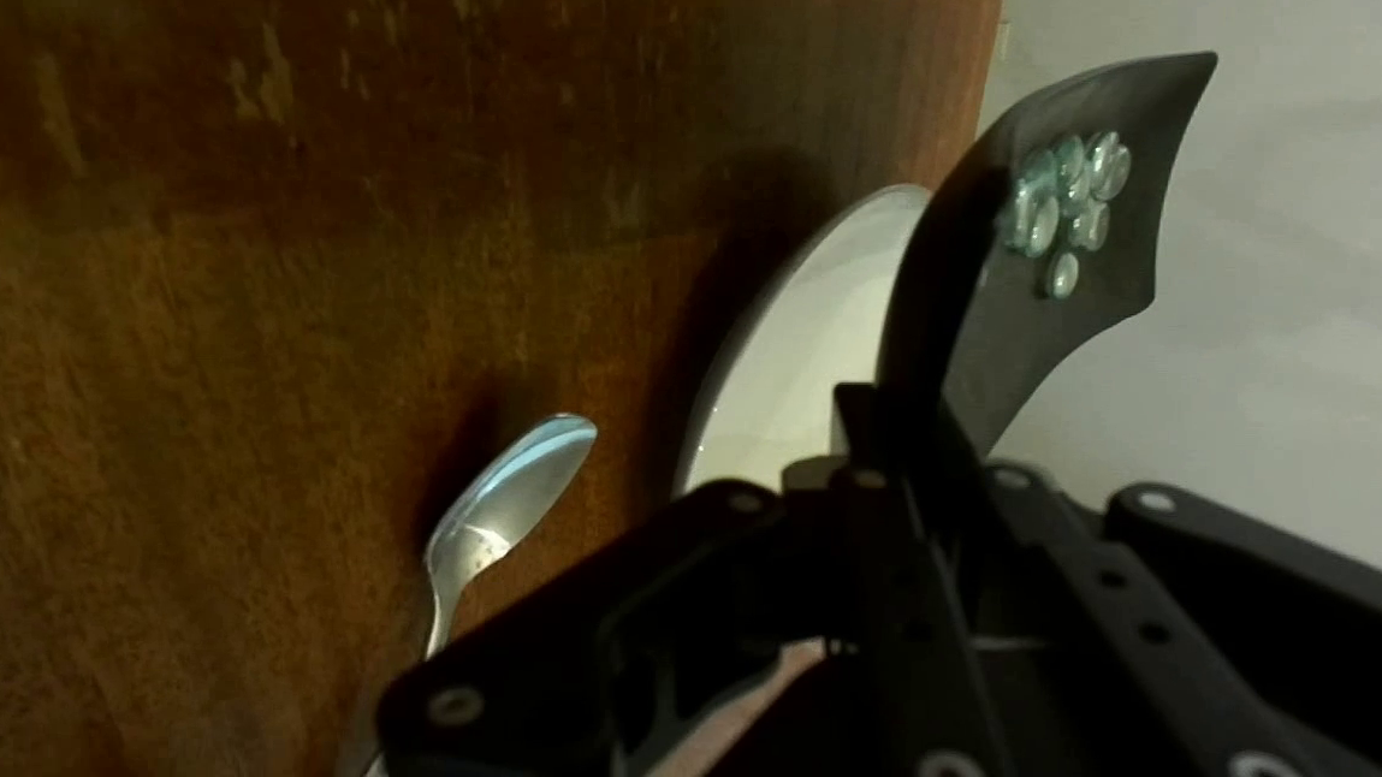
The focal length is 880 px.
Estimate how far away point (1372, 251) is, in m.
1.520
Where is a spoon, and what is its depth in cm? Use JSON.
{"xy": [522, 490], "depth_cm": 24.8}
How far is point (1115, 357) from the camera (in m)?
1.949
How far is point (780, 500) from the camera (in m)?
0.123
